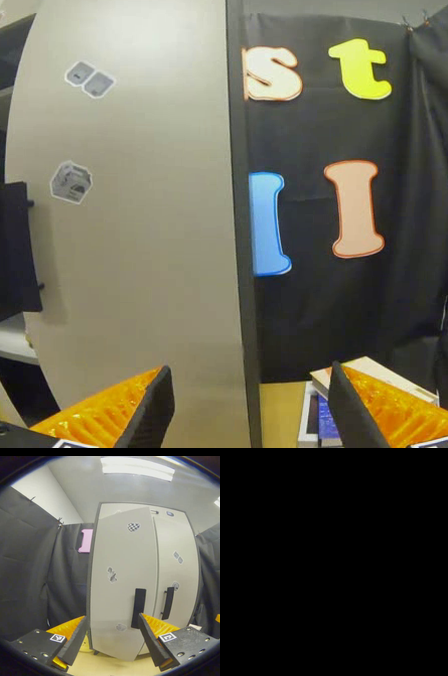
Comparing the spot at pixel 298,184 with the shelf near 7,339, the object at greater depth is the spot at pixel 298,184.
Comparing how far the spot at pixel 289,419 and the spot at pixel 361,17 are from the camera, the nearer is the spot at pixel 289,419.
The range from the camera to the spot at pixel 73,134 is 281 mm.
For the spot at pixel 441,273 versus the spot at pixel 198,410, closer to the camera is the spot at pixel 198,410.
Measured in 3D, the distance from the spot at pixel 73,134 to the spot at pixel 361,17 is 1150 mm.
